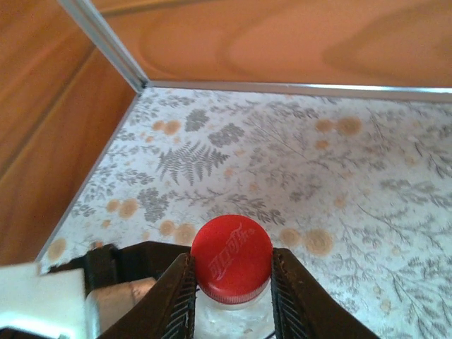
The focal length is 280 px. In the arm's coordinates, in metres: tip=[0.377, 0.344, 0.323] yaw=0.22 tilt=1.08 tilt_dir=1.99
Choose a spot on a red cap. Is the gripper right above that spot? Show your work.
Red cap: pixel (232, 258)
Going straight down, the gripper lands at: (317, 324)
Error right in the picture ≈ 0.001 m
Error up in the picture ≈ 0.001 m
Picture right, in the arm's axes = (cos(yaw), sin(yaw)) = (cos(0.22), sin(0.22)) = (0.976, 0.218)
Picture up, in the arm's axes = (-sin(yaw), cos(yaw)) = (-0.218, 0.976)
Move = error right × picture right + error up × picture up = 0.001 × (0.976, 0.218) + 0.001 × (-0.218, 0.976) = (0.001, 0.001) m
Target = tip + move = (0.377, 0.344) + (0.001, 0.001) = (0.378, 0.345) m
Distance to move = √(0.001² + 0.001²) = 0.001 m
Lined up (within 0.02 m)? 0.001 < 0.02, so yes
